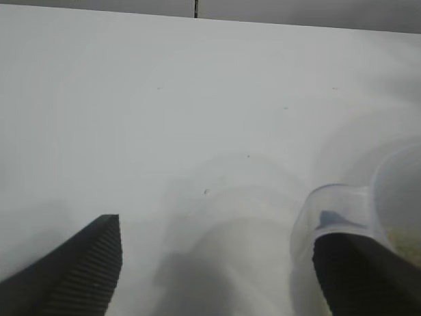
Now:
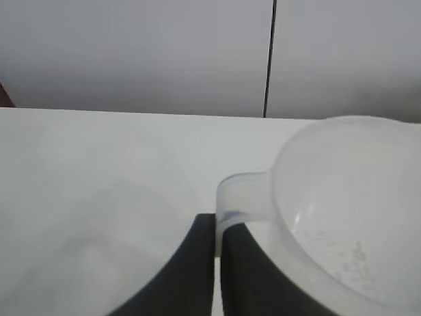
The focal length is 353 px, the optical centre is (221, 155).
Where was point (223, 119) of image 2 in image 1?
[148, 19]
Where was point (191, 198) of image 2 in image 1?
[95, 90]
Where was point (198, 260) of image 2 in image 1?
on the gripper
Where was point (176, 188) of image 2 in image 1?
[77, 80]
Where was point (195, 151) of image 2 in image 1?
[107, 46]
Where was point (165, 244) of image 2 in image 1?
[50, 137]
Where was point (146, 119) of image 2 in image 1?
[47, 14]
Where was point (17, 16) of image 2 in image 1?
out of view
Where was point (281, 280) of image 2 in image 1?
on the gripper
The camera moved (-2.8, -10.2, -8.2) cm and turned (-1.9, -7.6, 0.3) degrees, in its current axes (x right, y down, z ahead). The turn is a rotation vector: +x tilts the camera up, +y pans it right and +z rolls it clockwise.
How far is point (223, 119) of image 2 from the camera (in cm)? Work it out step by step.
Same point in image 1: (148, 19)
Lens distortion: small
Corrected for the turn = (148, 19) rotated by (1.9, 7.6, -0.3) degrees = (194, 8)
Disparity in y = 8 - 119 = -111 px
Pixels from centre = 8 - 155 = -147 px
Depth = (focal length * move down - pixels from centre * move ahead) / disparity = (353 * (-10.2) - (-147) * (-8.2)) / (-111) = (-3600.6 - 1205.4) / (-111) = -4806 / (-111) = 43.3 cm
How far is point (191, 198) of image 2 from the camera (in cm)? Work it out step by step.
Same point in image 1: (95, 90)
Lens distortion: small
Corrected for the turn = (95, 90) rotated by (1.9, 7.6, -0.3) degrees = (145, 81)
Disparity in y = 81 - 198 = -117 px
Pixels from centre = 81 - 155 = -74 px
Depth = (focal length * move down - pixels from centre * move ahead) / disparity = (353 * (-10.2) - (-74) * (-8.2)) / (-117) = (-3600.6 - 606.8) / (-117) = -4207.4 / (-117) = 36.0 cm
